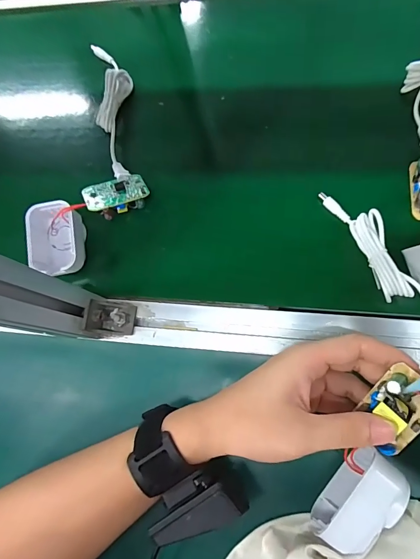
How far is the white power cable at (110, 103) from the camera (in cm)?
38.9
